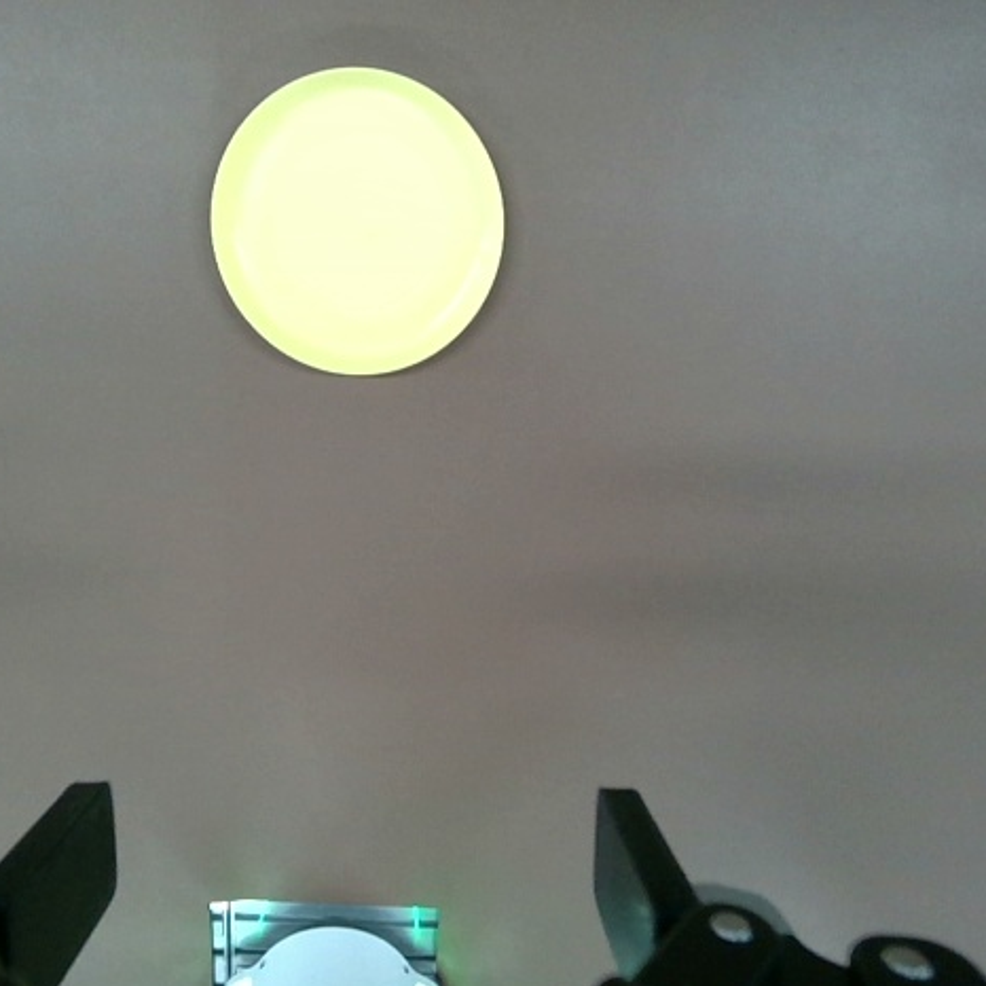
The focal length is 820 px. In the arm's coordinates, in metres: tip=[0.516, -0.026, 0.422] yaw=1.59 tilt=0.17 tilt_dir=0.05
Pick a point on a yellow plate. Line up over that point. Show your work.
Yellow plate: at (358, 216)
Where the gripper would land: (392, 427)
Offset right in the picture ≈ -0.018 m
Offset up in the picture ≈ 0.139 m
Picture right, in the arm's axes = (cos(yaw), sin(yaw)) = (cos(1.59), sin(1.59)) = (-0.019, 1.000)
Picture up, in the arm's axes = (-sin(yaw), cos(yaw)) = (-1.000, -0.019)
Move = offset right × picture right + offset up × picture up = -0.018 × (-0.019, 1.000) + 0.139 × (-1.000, -0.019) = (-0.139, -0.021) m
New position = tip + move = (0.516, -0.026) + (-0.139, -0.021) = (0.377, -0.047) m
Distance to move = √((-0.139)² + (-0.021)²) = 0.141 m
Already lined up (within 0.02 m)? 0.141 ≥ 0.02, so no
